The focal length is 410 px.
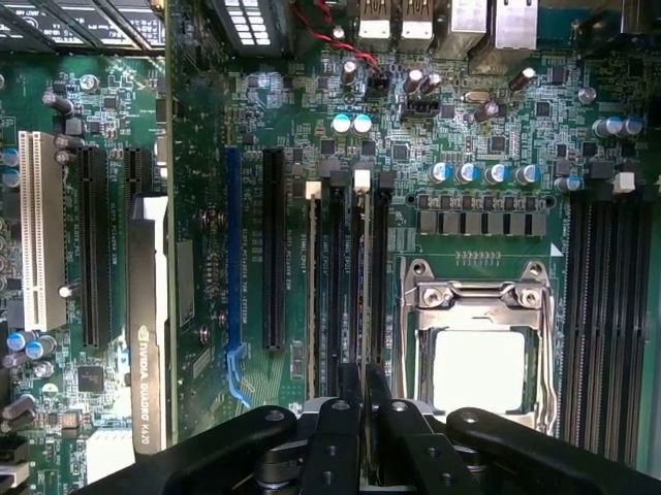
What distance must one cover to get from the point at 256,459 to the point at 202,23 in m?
0.137

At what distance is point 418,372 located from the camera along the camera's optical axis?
18.9cm

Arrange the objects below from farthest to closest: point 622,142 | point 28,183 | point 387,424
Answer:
1. point 622,142
2. point 28,183
3. point 387,424

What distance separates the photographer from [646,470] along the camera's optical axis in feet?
0.654

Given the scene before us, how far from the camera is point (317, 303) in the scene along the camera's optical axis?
0.188 meters

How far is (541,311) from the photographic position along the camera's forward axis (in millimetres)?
190

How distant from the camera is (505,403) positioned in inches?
7.48

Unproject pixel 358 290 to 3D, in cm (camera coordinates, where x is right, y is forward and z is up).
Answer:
(1.3, 18.8, -1.8)

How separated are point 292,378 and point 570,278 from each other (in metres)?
0.141

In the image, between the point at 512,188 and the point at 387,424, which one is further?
the point at 512,188

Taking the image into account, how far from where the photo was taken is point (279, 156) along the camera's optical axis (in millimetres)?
180

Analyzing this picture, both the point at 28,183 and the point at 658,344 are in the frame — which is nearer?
the point at 28,183

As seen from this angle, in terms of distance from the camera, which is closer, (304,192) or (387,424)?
(387,424)

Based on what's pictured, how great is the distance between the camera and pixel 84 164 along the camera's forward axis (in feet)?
0.571

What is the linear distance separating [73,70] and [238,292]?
0.125 meters

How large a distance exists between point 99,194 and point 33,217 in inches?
1.07

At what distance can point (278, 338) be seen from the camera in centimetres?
18.7

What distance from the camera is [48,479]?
0.193 meters

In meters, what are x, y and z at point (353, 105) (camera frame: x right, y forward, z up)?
(0.011, 0.185, 0.067)

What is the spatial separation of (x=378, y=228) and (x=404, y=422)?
101 mm

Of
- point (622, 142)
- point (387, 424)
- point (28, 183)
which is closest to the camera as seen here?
point (387, 424)

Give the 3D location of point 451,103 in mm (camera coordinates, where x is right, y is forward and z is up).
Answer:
(56, 186, 69)

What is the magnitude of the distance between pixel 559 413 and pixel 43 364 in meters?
0.246
